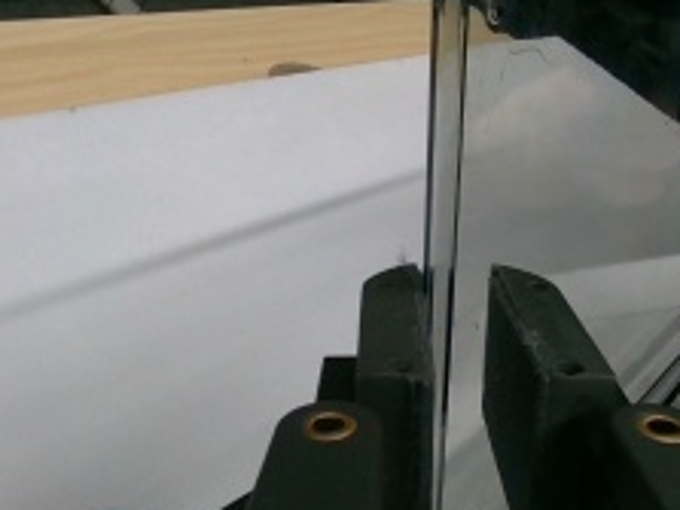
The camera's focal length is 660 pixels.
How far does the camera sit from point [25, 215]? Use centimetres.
about 22.7cm
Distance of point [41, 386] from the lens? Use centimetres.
about 18.5cm
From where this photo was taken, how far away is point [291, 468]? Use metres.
about 0.065m
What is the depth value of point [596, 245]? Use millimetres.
about 168mm
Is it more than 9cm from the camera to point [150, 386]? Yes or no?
yes
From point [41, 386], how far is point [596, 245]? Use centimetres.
about 15.3cm
